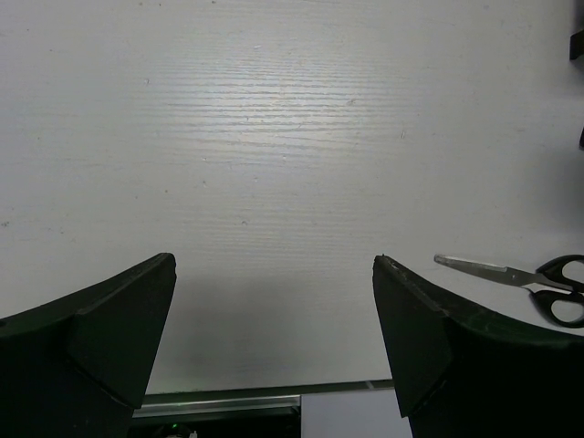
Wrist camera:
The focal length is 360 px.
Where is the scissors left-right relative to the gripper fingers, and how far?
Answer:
0.230 metres to the right.
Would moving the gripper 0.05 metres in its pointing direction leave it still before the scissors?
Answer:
Yes.
